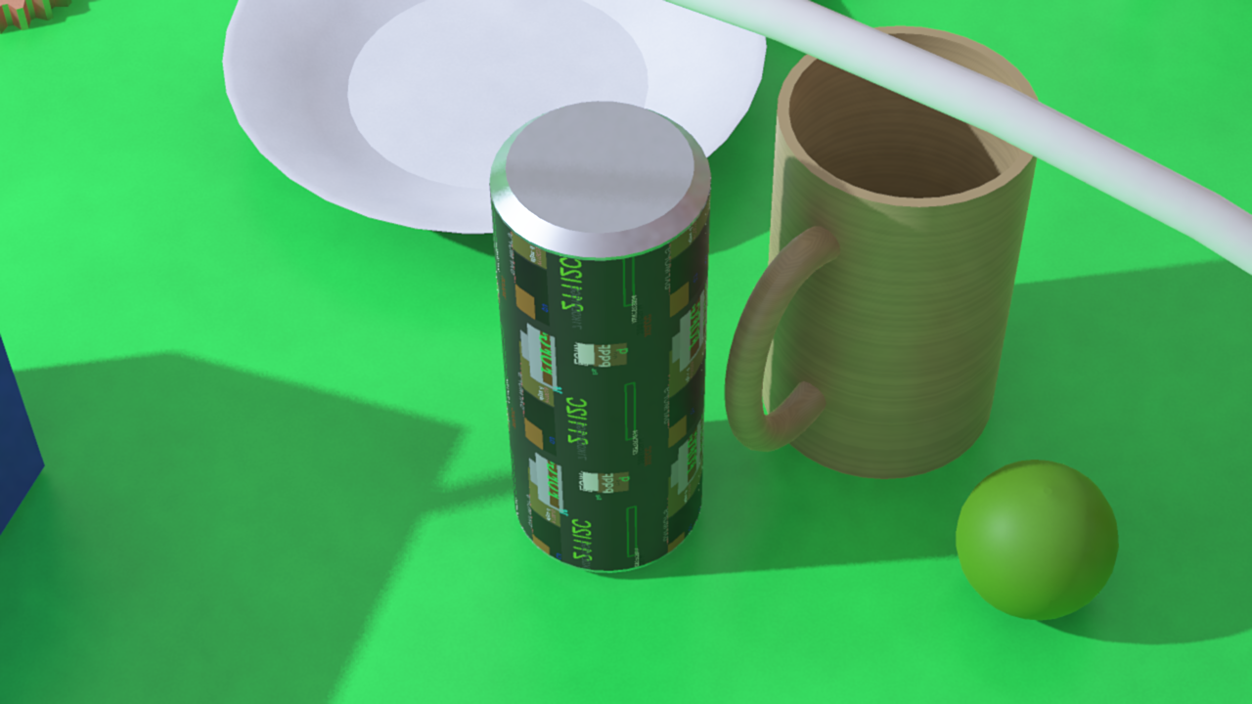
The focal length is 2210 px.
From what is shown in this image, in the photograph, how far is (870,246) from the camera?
56.3cm

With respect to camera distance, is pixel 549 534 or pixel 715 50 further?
pixel 715 50

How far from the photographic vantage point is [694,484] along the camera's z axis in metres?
0.60

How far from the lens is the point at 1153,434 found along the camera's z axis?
0.64 metres

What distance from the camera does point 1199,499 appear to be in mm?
627

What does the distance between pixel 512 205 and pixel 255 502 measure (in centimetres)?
15.5

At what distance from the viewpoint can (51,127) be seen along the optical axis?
28.82 inches

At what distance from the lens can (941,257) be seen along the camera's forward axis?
0.56 m

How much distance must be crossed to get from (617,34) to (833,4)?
78 millimetres

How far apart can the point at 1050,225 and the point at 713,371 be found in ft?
0.40

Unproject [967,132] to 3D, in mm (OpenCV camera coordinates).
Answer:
(94, -60, 609)

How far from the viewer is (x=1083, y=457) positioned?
0.64 metres

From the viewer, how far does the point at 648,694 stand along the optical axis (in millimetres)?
586

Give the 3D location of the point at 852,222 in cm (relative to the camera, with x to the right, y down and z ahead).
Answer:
(5.7, -3.3, 55.9)

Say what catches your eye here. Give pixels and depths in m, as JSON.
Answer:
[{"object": "can", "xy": [603, 330], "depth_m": 0.531}, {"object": "ball", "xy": [1037, 540], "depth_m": 0.571}]

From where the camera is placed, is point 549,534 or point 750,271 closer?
point 549,534

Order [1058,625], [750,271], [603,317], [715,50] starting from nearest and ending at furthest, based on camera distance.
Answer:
1. [603,317]
2. [1058,625]
3. [750,271]
4. [715,50]

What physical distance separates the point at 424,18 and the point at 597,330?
10.28 inches
